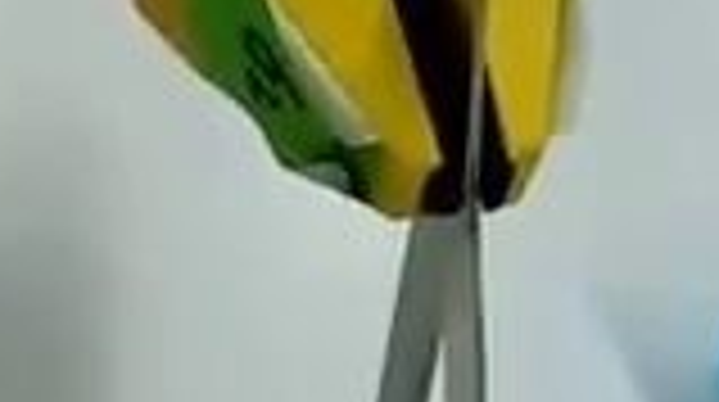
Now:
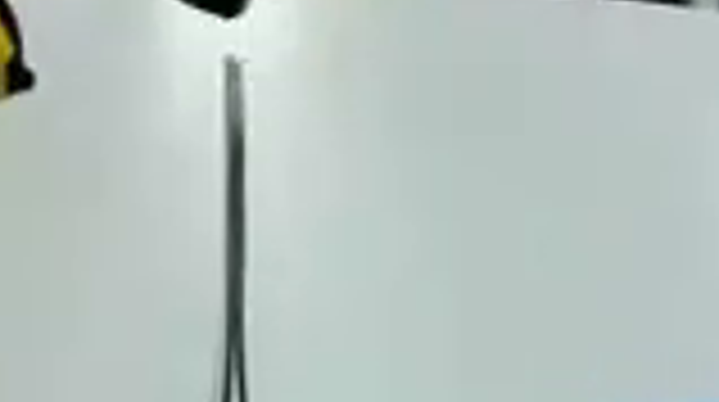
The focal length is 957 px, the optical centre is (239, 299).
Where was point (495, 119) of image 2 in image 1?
out of view
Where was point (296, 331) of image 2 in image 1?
hidden
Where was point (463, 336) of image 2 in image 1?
[651, 145]
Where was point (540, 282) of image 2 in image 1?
[717, 113]
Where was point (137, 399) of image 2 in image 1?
hidden
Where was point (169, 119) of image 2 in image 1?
out of view
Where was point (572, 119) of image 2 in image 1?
out of view
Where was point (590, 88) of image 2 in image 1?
out of view
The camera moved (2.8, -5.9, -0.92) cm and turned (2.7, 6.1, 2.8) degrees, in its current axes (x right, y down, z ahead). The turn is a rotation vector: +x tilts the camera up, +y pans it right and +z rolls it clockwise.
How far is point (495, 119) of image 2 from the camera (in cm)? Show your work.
In image 1: out of view, so can't triangulate
Depth by eye ~ 50.6 cm
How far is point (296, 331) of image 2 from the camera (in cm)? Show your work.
In image 1: hidden, so can't triangulate
Depth by eye ~ 33.5 cm
